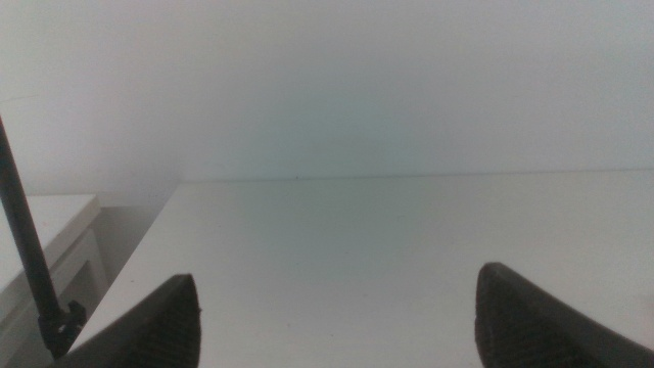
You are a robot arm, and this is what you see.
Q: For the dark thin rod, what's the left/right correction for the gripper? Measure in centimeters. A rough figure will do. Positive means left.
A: +29
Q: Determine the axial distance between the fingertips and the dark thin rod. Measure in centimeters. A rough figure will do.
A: 29
